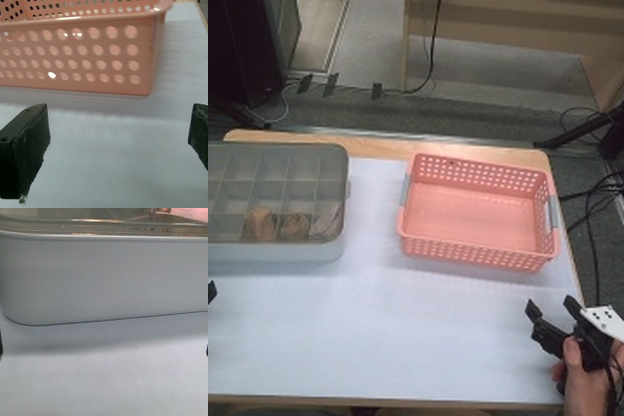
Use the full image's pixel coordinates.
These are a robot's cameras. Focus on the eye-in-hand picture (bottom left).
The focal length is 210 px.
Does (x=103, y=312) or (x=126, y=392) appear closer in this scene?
(x=126, y=392)

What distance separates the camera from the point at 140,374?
0.15 metres

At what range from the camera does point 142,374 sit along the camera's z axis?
148 mm

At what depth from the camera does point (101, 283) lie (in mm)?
148

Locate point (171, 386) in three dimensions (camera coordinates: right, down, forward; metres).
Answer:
(0.045, 0.050, 0.145)

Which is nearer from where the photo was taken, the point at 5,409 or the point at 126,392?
the point at 5,409

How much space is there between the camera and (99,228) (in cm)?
12.4

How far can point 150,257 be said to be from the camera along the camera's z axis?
0.14 metres

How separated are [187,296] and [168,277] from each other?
35 millimetres

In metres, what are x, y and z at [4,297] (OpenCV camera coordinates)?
(-0.073, -0.010, 0.146)

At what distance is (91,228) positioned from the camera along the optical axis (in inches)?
4.83

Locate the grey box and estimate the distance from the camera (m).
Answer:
(128, 277), 0.151 m

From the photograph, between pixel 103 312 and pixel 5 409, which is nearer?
pixel 5 409

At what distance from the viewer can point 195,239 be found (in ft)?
0.48

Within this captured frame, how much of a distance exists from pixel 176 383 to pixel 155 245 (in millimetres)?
94

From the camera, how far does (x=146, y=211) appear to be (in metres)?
0.28

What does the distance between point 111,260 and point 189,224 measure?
0.06 m

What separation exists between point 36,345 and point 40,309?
26 millimetres
